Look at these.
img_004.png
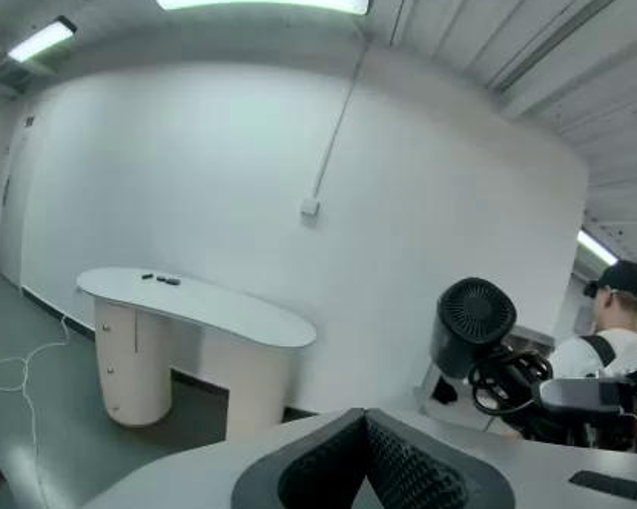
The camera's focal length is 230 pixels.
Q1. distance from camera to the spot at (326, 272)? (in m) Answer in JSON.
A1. {"value_m": 1.31}

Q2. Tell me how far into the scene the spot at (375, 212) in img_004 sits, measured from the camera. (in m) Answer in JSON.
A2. {"value_m": 1.28}

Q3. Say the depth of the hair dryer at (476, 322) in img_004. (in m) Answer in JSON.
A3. {"value_m": 0.16}

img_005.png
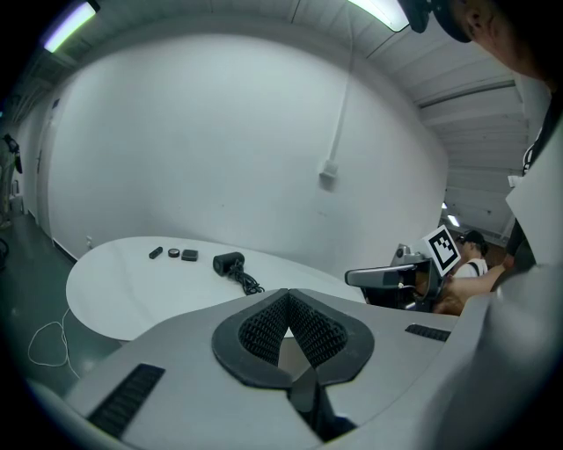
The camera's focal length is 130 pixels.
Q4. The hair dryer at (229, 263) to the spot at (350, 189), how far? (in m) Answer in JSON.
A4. {"value_m": 0.82}

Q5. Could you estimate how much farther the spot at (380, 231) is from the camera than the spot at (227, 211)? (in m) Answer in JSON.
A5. {"value_m": 0.24}

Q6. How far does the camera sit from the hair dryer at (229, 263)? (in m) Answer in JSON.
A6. {"value_m": 0.48}

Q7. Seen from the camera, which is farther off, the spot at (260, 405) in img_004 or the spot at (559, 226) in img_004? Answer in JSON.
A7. {"value": "spot at (559, 226) in img_004"}

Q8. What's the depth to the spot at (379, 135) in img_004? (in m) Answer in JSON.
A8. {"value_m": 1.28}

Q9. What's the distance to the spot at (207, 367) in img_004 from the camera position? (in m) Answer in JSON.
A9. {"value_m": 1.39}

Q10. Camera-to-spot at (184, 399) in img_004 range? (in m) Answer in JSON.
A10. {"value_m": 1.25}

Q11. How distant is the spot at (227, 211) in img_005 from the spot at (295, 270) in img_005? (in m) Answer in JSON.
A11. {"value_m": 0.49}

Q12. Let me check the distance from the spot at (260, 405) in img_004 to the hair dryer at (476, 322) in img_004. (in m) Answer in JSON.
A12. {"value_m": 1.08}

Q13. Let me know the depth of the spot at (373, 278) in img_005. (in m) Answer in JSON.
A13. {"value_m": 0.16}

